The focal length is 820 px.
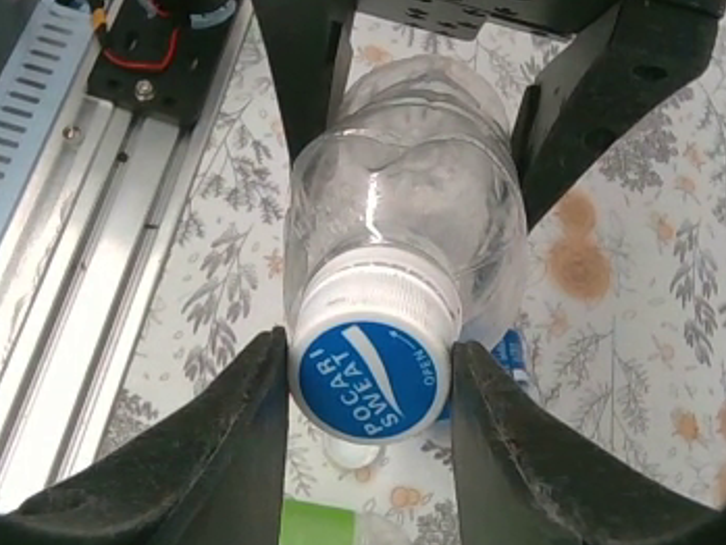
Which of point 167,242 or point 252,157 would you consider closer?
point 167,242

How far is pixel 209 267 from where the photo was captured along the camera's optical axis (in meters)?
0.48

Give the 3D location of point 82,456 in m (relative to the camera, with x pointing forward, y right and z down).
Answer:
(0.427, -0.145, 0.095)

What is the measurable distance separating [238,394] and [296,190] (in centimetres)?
8.7

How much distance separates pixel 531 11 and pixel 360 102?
50mm

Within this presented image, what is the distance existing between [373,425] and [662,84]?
3.98 inches

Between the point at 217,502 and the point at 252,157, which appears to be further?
the point at 252,157

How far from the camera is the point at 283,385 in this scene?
5.27 inches

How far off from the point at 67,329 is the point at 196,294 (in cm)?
7.2

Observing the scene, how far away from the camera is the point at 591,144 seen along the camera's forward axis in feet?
0.69

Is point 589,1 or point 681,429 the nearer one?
point 589,1

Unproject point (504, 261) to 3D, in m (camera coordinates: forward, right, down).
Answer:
(0.189, 0.033, -0.003)

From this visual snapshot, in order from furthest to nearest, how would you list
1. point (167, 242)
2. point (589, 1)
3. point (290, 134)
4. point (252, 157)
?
point (252, 157), point (167, 242), point (290, 134), point (589, 1)

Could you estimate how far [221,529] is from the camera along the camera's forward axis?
3.15 inches

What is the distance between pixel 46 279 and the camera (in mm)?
458

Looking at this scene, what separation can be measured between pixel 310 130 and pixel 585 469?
0.16 m

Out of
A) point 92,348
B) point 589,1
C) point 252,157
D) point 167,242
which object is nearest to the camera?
point 589,1

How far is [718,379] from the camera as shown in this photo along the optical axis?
0.53 m

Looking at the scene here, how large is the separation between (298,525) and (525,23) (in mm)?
260

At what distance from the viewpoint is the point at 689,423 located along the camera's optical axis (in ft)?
1.69

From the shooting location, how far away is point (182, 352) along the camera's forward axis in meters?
0.46

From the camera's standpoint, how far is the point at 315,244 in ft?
0.56

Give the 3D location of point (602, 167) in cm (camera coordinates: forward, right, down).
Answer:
(57.8, 17.0, -7.5)
